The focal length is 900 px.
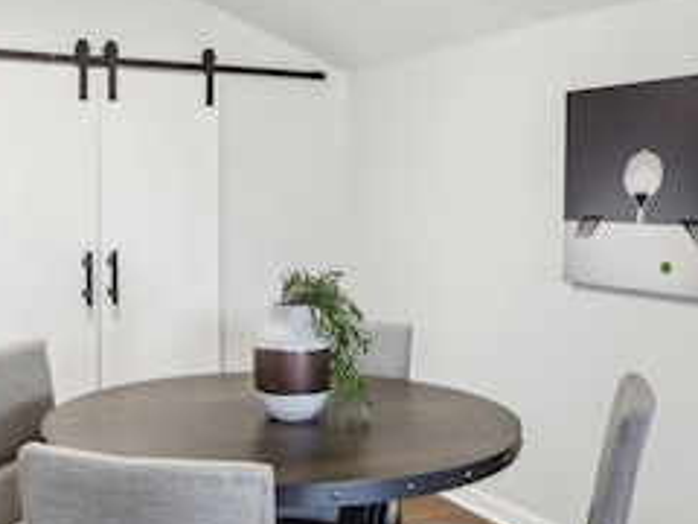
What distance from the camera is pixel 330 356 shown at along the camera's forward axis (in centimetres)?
223

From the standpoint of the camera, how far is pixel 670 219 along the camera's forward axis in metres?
2.88

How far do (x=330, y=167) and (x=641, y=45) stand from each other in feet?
6.79

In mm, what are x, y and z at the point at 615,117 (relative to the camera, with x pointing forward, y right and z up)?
(3038, 898, 492)

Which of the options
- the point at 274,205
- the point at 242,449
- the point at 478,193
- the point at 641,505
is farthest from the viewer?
the point at 274,205

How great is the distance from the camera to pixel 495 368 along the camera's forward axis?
374cm

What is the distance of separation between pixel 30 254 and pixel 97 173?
47 centimetres

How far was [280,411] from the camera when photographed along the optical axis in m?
2.22

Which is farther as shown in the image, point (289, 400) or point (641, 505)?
point (641, 505)

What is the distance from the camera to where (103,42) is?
410 cm

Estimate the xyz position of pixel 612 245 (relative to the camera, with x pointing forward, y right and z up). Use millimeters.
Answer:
(3086, 895, 60)

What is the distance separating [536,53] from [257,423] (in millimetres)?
1945

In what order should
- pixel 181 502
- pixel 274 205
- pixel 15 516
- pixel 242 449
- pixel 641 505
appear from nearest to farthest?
1. pixel 181 502
2. pixel 242 449
3. pixel 15 516
4. pixel 641 505
5. pixel 274 205

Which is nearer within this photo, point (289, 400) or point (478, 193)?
point (289, 400)

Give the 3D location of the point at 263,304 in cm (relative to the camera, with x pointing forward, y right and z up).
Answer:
(459, -44, -21)

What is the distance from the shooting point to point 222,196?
176 inches

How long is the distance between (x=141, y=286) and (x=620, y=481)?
2839 mm

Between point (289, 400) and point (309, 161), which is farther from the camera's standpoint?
point (309, 161)

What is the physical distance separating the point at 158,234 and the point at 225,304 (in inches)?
19.8

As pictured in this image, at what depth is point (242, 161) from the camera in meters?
4.52

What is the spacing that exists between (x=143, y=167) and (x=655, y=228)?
237cm

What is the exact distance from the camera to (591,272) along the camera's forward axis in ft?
10.4

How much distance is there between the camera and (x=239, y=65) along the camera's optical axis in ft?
14.5
